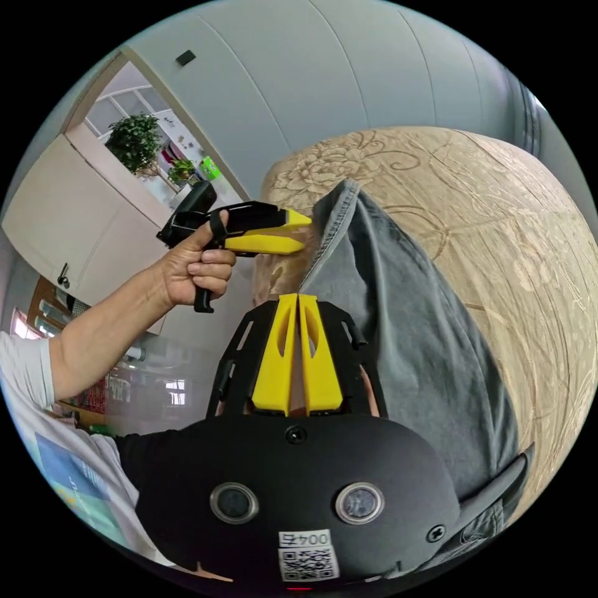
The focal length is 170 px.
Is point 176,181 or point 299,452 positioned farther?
point 176,181

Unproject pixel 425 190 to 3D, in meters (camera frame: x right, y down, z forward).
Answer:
(0.272, -0.248, 0.273)

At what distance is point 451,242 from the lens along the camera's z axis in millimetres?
218

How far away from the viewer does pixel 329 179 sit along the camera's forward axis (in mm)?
377

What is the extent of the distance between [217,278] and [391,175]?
44.5 centimetres

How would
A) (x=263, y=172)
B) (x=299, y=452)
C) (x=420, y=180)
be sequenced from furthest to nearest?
(x=263, y=172) → (x=420, y=180) → (x=299, y=452)

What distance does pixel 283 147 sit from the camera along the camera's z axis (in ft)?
2.991

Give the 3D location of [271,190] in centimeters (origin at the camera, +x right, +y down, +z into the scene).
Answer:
(-8.4, -32.6, 43.8)

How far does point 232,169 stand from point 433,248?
1408mm

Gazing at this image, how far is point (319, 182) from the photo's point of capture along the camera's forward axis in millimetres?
383

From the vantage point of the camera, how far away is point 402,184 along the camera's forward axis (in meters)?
0.300

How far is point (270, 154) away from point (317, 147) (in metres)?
0.779

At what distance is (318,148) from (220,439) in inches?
27.41

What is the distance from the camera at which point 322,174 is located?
39.5cm

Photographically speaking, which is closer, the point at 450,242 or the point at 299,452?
the point at 299,452

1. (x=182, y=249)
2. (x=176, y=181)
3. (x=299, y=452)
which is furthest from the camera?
(x=176, y=181)

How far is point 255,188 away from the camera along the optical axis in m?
1.189

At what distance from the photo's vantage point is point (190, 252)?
0.189 meters

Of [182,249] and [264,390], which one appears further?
[182,249]

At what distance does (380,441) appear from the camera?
4.1 centimetres

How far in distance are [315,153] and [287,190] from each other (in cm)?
20.6

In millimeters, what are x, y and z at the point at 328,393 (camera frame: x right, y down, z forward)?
(11, 35, 63)

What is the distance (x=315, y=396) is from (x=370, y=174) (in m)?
0.485
